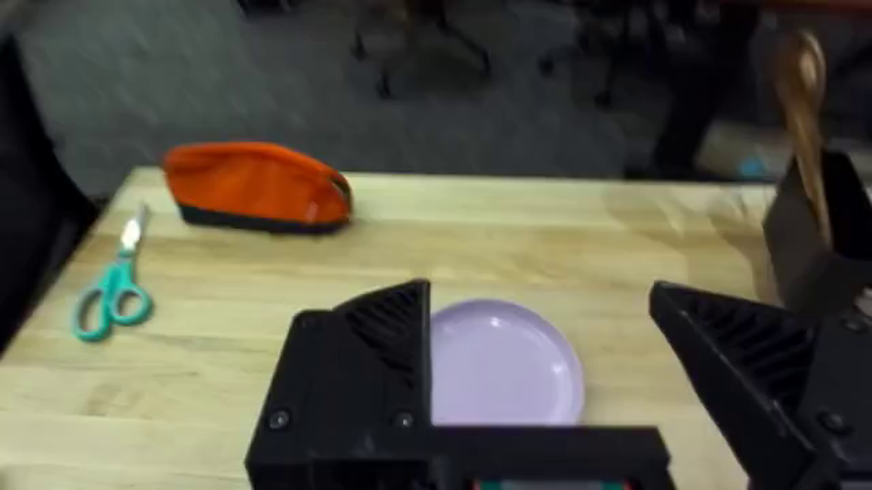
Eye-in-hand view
Along whichever side is longest, how long is the orange pouch at (x=250, y=185)? A rough figure will do. Tell me briefly.
close to 233 mm
Planning a pinch grasp: is the orange pouch at (x=250, y=185) narrower than the 200 mm finger gap? Yes or no?
yes
From where this photo was taken, how far away is the lavender plate at (x=507, y=366)? A rough figure will do. Answer in a sentence.
The camera is 499 mm from the lavender plate at (x=507, y=366).
